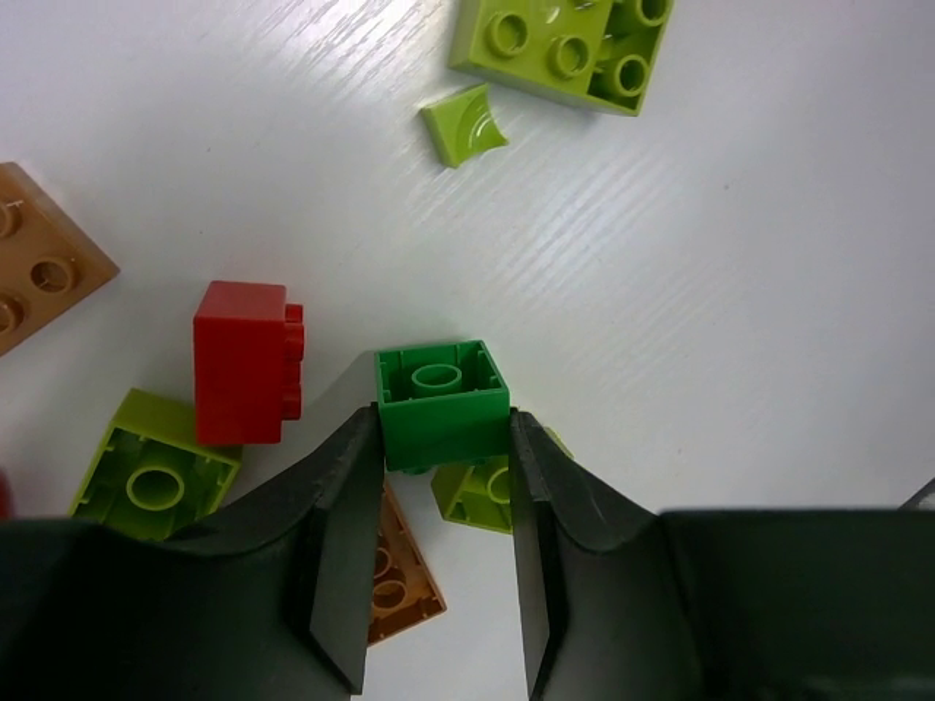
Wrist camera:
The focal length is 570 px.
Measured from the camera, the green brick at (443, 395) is 6 in away.
